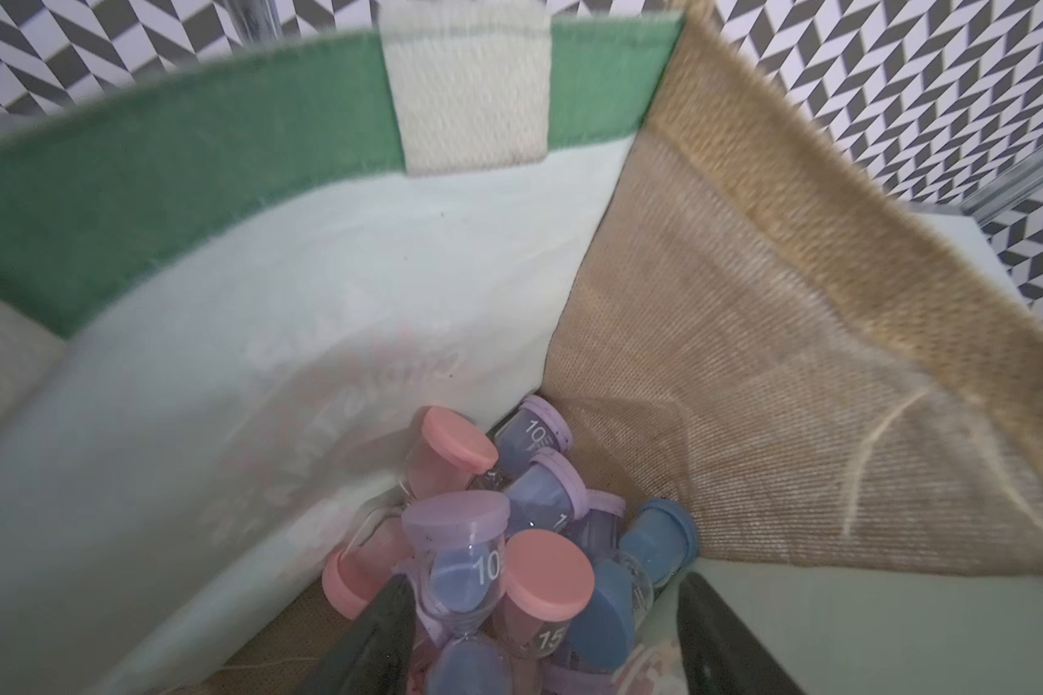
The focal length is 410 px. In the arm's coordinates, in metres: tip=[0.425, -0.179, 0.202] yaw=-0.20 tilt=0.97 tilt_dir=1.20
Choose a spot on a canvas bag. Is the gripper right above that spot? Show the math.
Canvas bag: pixel (803, 392)
Spot straight below the gripper: (473, 578)
Error right in the picture ≈ 0.098 m
Error up in the picture ≈ 0.051 m
Picture right, in the arm's axes = (cos(yaw), sin(yaw)) = (cos(-0.20), sin(-0.20)) = (0.980, -0.199)
Picture up, in the arm's axes = (-sin(yaw), cos(yaw)) = (0.199, 0.980)
Move = error right * picture right + error up * picture up = 0.098 * (0.980, -0.199) + 0.051 * (0.199, 0.980) = (0.106, 0.030) m
Target = tip + move = (0.425, -0.179) + (0.106, 0.030) = (0.531, -0.149) m
Length of the move = sqrt(0.106^2 + 0.030^2) = 0.110 m
Lined up (within 0.02 m)? 0.110 >= 0.02, so no
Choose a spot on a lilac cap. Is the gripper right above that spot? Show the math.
Lilac cap: pixel (551, 459)
Spot straight below the gripper: (473, 578)
Error right in the picture ≈ 0.050 m
Error up in the picture ≈ 0.057 m
Picture right, in the arm's axes = (cos(yaw), sin(yaw)) = (cos(-0.20), sin(-0.20)) = (0.980, -0.199)
Picture up, in the arm's axes = (-sin(yaw), cos(yaw)) = (0.199, 0.980)
Move = error right * picture right + error up * picture up = 0.050 * (0.980, -0.199) + 0.057 * (0.199, 0.980) = (0.060, 0.046) m
Target = tip + move = (0.425, -0.179) + (0.060, 0.046) = (0.485, -0.133) m
Length of the move = sqrt(0.060^2 + 0.046^2) = 0.076 m
Lined up (within 0.02 m)? 0.076 >= 0.02, so no
